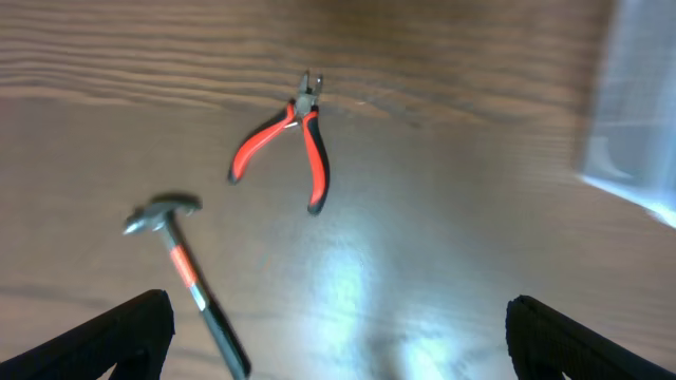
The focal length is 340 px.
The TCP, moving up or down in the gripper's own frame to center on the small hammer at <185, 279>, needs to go 5.3 in down.
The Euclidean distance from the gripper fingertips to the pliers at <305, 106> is 8.1 in.
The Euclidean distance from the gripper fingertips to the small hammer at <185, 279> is 10.1 in.
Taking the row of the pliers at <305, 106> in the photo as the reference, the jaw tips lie below it.
